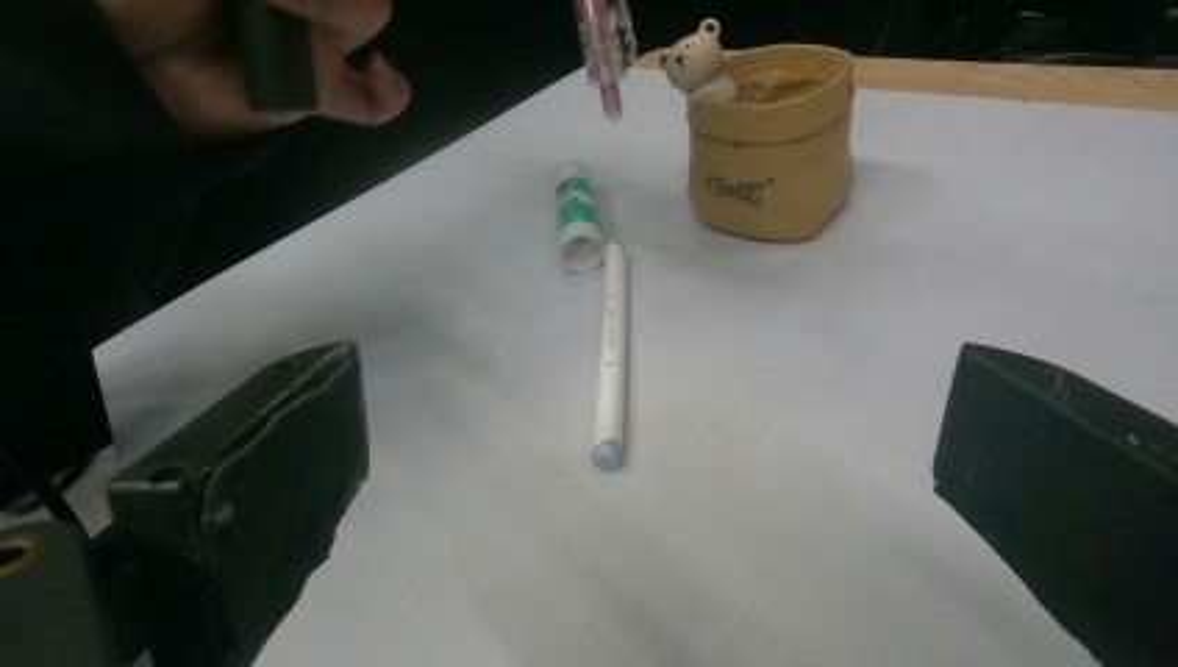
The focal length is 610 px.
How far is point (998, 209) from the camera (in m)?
0.29
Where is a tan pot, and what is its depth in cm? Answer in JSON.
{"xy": [770, 148], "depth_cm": 27.7}
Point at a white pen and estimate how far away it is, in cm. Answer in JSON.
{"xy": [609, 357], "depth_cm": 26.8}
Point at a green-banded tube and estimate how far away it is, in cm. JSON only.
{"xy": [579, 215], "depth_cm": 34.2}
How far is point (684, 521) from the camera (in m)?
0.21
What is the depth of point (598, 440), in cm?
23.4
